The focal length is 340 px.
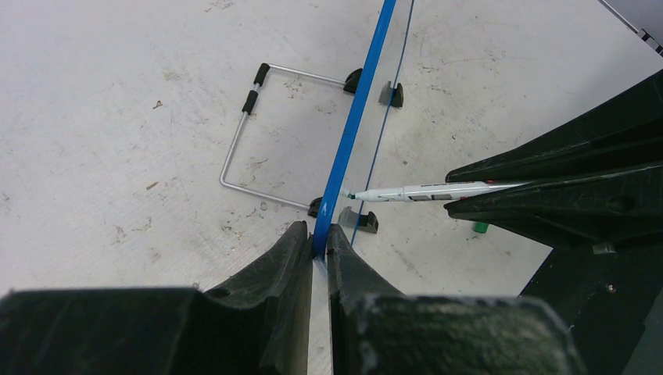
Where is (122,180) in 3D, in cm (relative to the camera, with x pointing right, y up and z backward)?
(-20.6, 1.1, -33.3)

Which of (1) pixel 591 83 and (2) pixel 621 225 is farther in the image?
(1) pixel 591 83

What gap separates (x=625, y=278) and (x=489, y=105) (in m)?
0.263

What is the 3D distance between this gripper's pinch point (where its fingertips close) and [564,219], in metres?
0.138

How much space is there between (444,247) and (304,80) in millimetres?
253

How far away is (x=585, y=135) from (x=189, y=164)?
32.8 cm

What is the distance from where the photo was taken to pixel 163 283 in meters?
0.312

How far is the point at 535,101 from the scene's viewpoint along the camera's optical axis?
462mm

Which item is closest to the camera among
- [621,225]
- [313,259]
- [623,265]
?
[313,259]

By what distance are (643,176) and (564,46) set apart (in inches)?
18.73

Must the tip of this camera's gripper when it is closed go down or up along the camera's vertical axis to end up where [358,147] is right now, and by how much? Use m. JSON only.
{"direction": "up", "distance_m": 0.037}

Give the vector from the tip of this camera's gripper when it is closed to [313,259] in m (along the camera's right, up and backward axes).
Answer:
(-0.001, -0.009, 0.019)

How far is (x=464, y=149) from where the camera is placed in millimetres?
417

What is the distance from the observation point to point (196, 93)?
0.375 metres

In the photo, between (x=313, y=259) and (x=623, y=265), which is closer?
(x=313, y=259)

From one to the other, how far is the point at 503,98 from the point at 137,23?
468mm

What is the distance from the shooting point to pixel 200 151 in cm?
35.6

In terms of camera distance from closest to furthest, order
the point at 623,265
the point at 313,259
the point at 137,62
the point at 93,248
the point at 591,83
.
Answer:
the point at 313,259 → the point at 93,248 → the point at 137,62 → the point at 623,265 → the point at 591,83

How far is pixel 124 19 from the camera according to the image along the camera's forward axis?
0.388 meters

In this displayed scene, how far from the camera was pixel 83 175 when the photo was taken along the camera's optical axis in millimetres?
327

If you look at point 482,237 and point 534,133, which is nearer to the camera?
point 482,237

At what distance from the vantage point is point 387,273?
0.352m

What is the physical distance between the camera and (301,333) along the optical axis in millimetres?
94

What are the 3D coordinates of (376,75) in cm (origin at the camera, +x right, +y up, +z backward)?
(2.2, 5.5, -15.9)

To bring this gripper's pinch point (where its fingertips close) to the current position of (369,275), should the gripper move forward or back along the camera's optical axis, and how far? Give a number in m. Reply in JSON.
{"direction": "back", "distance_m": 0.062}

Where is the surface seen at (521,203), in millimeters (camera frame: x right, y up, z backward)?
(100, -6, -176)

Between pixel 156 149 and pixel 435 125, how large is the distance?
32.2 cm
